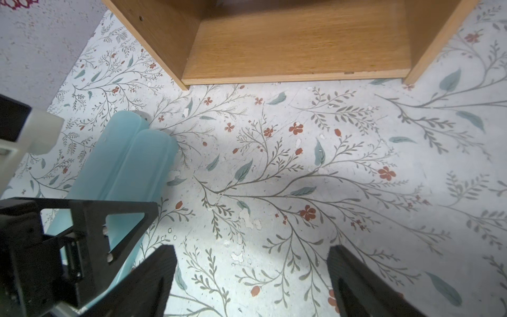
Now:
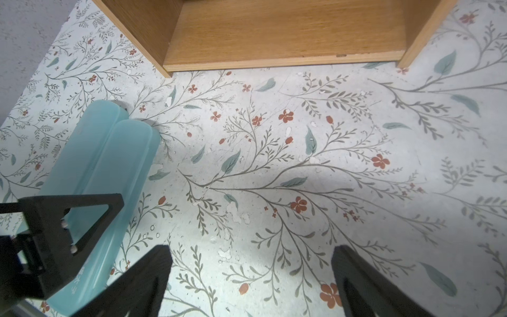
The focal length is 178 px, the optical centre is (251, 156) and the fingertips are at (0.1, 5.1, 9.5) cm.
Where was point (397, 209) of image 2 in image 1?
[403, 220]
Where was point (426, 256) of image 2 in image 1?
[431, 266]
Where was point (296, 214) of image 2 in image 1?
[305, 221]
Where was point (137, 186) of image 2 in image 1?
[157, 191]
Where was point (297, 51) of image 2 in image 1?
[307, 68]
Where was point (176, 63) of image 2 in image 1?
[193, 78]
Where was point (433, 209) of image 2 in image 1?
[438, 221]
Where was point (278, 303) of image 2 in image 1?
[288, 306]
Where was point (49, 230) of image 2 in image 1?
[91, 237]
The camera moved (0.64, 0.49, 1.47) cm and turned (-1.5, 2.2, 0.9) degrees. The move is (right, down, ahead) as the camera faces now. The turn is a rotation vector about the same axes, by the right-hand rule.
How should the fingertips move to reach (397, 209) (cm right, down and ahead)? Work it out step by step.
In image 1: (403, 220)
Lens distortion: small
Without the rotation = (403, 220) rotated by (1.5, -2.2, -0.9) degrees = (391, 211)
Shift in x = 391 - 397 = -6 px, too small to triangulate
Depth by eye ≈ 16.2 cm
Right of the camera ≈ 13.4 cm
Down from the camera ≈ 4.5 cm
Offset = (right, down, depth) - fingertips = (13.4, 4.5, 16.2) - (0.1, 5.1, 9.5) = (13.3, -0.6, 6.7) cm
If I closed now, would that point be between the fingertips? no
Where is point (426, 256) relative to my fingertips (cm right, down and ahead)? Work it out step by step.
In image 1: (431, 266)
Lens distortion: small
Without the rotation = (431, 266) rotated by (1.5, -2.2, -0.9) degrees = (417, 253)
Shift in x = 417 - 426 = -9 px, too small to triangulate
Depth by eye ≈ 14.8 cm
Right of the camera ≈ 14.6 cm
Down from the camera ≈ 7.8 cm
Offset = (right, down, depth) - fingertips = (14.6, 7.8, 14.8) - (0.1, 5.1, 9.5) = (14.5, 2.7, 5.3) cm
If I closed now, would that point be between the fingertips? no
